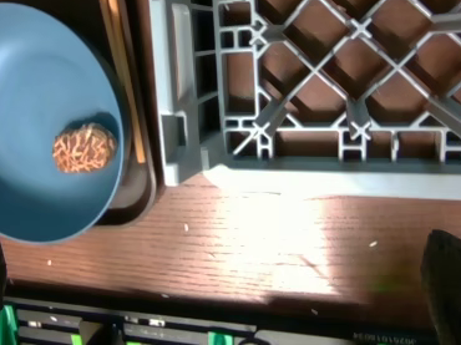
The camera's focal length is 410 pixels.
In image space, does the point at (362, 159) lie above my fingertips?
Yes.
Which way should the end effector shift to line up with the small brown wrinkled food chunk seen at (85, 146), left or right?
Left for the small brown wrinkled food chunk seen at (85, 146).
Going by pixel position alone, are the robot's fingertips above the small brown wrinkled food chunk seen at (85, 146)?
No.
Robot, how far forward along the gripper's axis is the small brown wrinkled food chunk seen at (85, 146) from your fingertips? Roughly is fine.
0.23 meters forward.
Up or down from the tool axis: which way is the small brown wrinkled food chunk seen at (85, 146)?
To aim directly at the small brown wrinkled food chunk seen at (85, 146), the end effector must shift, in its own frame, down.
